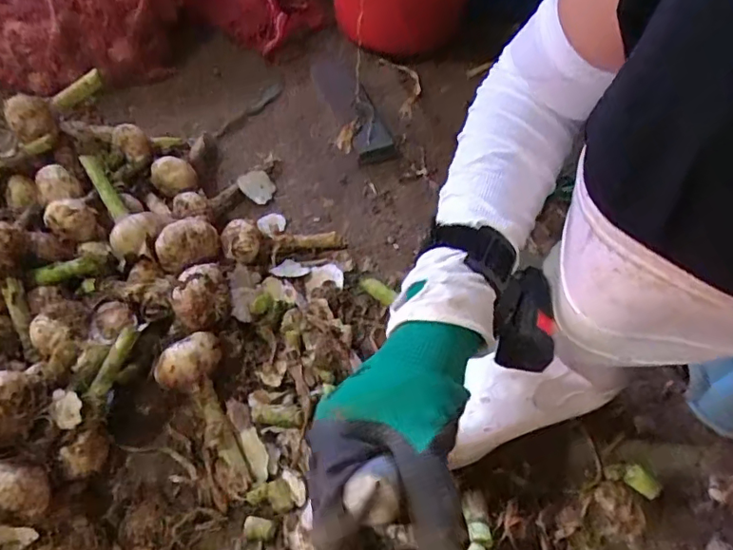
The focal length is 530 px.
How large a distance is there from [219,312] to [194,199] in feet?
0.565

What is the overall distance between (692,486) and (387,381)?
406mm

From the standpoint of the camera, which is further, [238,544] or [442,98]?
[442,98]

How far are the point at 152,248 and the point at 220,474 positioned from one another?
24.3 cm

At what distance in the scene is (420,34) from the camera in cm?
80.4

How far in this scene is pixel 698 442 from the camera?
21.10 inches

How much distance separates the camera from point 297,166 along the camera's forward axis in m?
0.710

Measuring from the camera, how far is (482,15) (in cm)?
85.5

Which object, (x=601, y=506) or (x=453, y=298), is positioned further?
(x=601, y=506)

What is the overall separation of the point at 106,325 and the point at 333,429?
343 mm

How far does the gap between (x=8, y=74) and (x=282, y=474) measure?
671 mm

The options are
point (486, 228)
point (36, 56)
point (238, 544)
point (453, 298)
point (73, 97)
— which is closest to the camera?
point (453, 298)

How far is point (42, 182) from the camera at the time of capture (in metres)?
0.573

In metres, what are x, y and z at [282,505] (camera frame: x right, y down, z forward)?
(-0.071, 0.195, 0.448)

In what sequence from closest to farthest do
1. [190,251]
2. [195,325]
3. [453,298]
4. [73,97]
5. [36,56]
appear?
[453,298], [195,325], [190,251], [73,97], [36,56]

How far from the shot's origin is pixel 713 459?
0.528m

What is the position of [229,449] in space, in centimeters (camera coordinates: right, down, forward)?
(-12.2, 15.6, 47.0)

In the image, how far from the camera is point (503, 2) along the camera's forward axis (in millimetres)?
868

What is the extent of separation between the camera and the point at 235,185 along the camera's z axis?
665mm

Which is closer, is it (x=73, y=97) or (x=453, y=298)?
(x=453, y=298)

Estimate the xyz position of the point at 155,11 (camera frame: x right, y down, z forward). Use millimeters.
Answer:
(-309, -386, 756)

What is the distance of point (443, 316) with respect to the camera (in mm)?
287

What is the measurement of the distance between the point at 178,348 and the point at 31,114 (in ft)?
1.110
